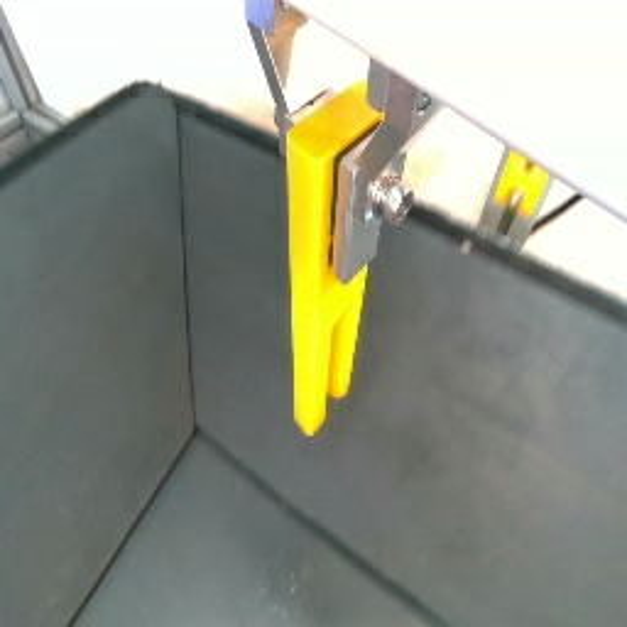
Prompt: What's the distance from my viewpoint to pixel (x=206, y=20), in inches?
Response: 16 inches.

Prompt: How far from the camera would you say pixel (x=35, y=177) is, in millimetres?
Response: Roughly 286 millimetres.

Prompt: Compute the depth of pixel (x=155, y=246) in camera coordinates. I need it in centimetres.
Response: About 35 centimetres from the camera.

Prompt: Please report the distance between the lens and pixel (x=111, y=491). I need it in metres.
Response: It's about 0.30 metres away.

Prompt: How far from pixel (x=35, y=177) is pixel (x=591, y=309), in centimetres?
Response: I'd say 40 centimetres.

